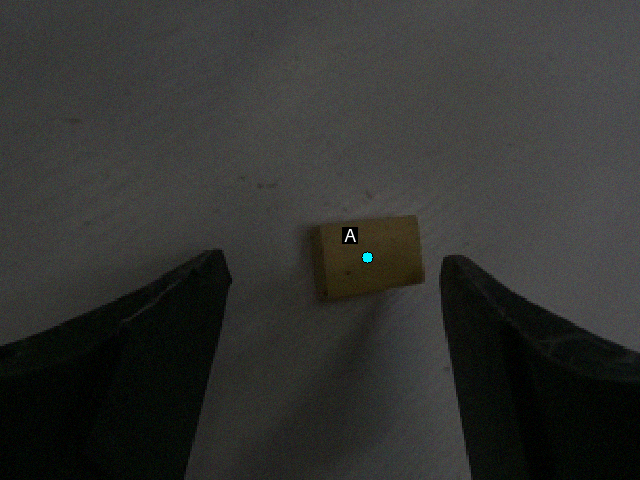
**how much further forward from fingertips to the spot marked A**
0.2 inches

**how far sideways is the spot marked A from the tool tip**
0.4 inches to the right

